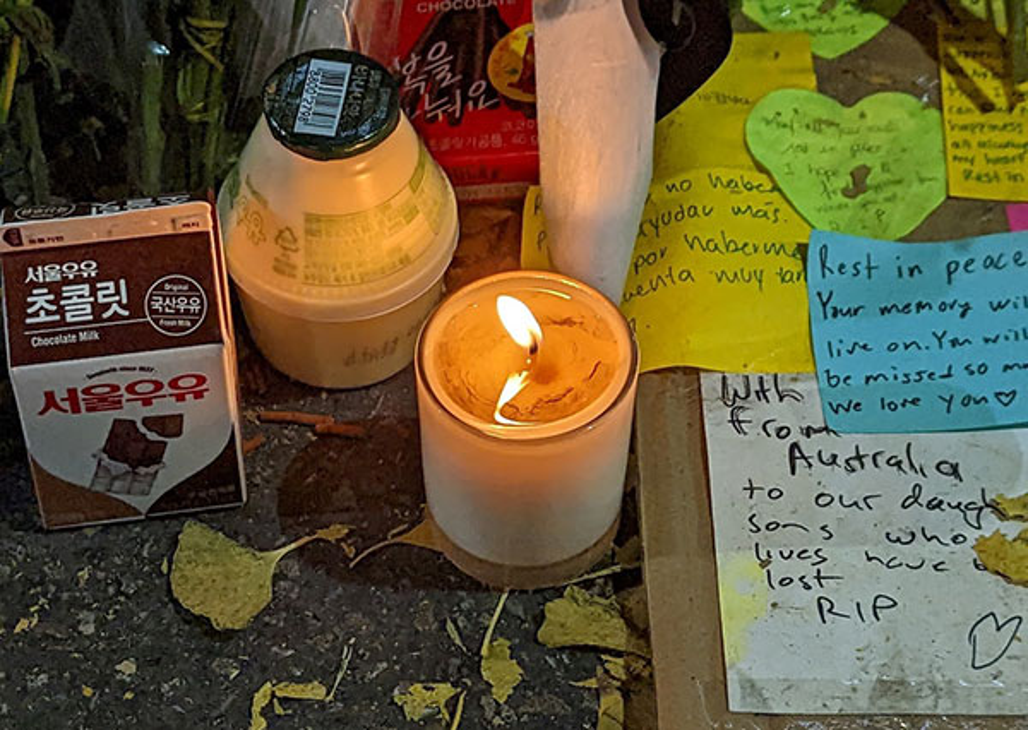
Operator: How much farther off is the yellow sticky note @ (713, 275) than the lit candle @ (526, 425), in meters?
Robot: 0.116 m
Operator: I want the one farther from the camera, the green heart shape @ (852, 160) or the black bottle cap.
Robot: the green heart shape
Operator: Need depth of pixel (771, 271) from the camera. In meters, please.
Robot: 0.772 m
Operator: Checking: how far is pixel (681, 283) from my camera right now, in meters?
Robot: 0.765 m
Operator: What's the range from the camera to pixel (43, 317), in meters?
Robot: 0.667 m
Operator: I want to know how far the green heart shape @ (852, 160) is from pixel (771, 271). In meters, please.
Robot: 0.062 m
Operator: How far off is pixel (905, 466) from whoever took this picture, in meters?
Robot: 0.725 m
